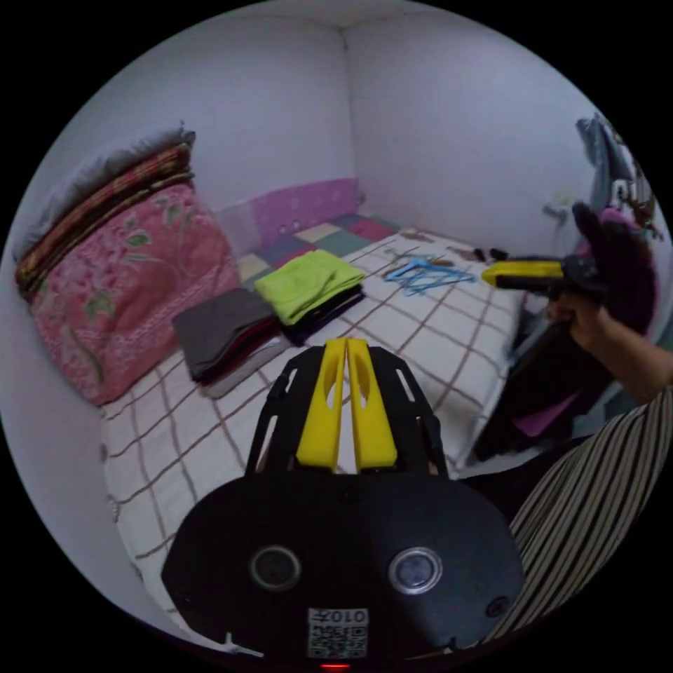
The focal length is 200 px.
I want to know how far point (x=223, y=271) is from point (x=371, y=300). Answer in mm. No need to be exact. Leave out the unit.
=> 656
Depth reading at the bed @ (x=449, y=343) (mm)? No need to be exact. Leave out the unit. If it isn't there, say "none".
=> 645
